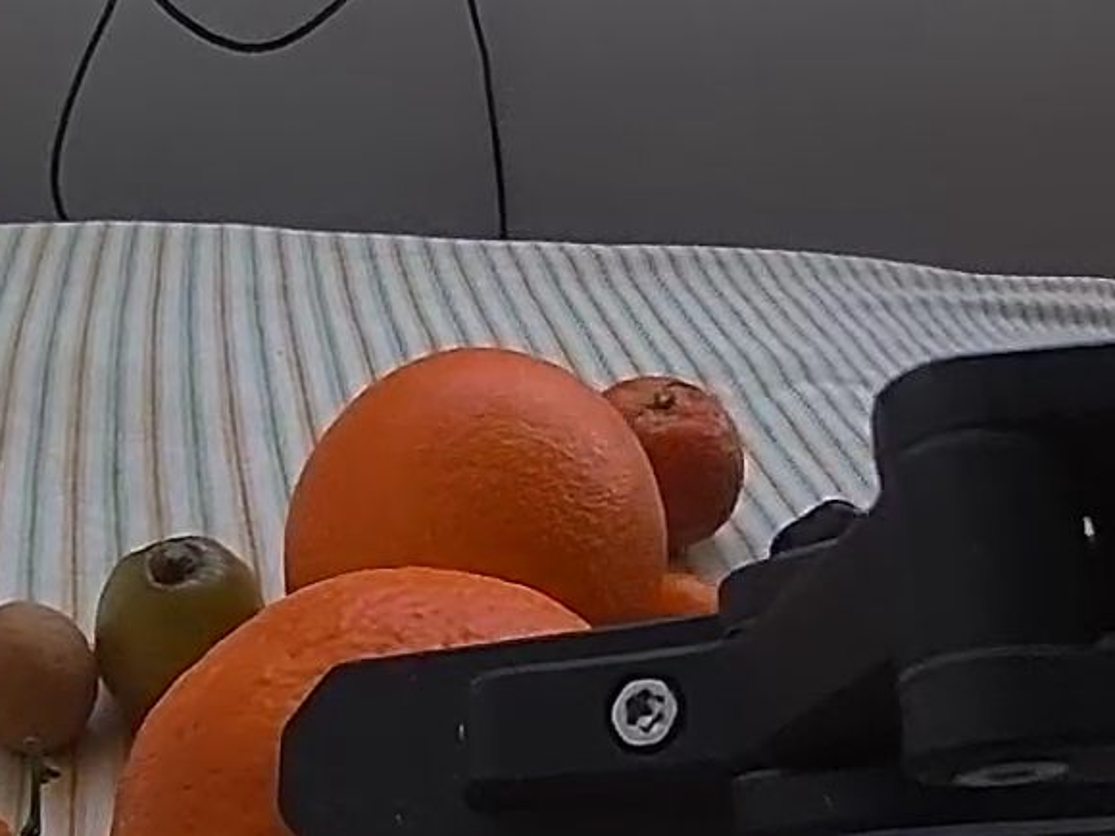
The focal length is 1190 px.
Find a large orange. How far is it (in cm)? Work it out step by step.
Location: (475, 458)
Edge pixels: (307, 459), (663, 498)
Span in the image = √((663 - 307)² + (498 - 459)²) = 358 px
Actual span ≈ 5.8 cm
Depth = focal length × actual span / span in the image = 1190 × 5.8 / 358 = 19.3 cm
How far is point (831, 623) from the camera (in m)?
0.063
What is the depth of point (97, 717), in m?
0.206
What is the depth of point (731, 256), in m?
0.404
